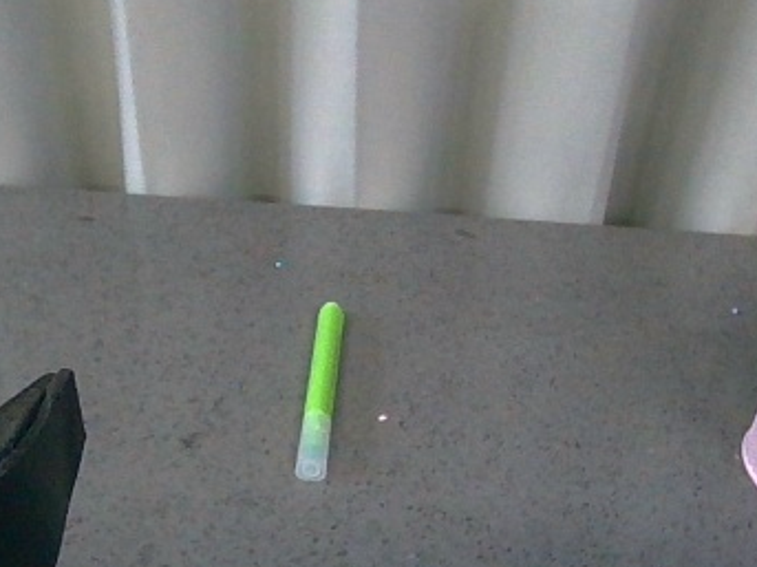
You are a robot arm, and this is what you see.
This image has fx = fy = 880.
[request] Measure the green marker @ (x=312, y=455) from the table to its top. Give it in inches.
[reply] 0.6
